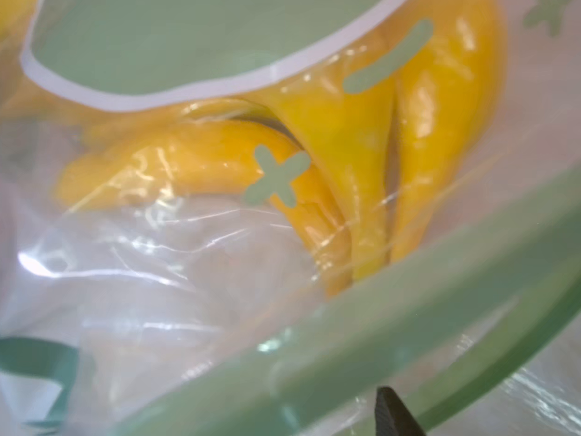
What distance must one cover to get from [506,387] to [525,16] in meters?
0.158

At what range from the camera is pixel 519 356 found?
0.124m

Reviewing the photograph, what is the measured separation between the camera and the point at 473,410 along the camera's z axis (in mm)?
124

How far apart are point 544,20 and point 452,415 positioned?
6.81 inches

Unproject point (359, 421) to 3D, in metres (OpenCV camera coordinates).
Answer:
(0.032, 0.087, 0.137)

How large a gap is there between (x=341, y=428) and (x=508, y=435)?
6.7cm

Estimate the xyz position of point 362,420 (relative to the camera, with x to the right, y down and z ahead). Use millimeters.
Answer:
(33, 86, 137)

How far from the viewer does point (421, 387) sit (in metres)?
0.133

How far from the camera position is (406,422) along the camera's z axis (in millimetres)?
75

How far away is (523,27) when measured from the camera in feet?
0.485

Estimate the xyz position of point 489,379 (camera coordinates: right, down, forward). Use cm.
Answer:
(8.4, 6.3, 12.5)

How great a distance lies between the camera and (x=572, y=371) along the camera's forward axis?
0.383 feet

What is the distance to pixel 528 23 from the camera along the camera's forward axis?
0.485 ft

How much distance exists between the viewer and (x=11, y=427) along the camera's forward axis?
0.193 meters

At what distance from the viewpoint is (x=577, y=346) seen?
11.8 centimetres
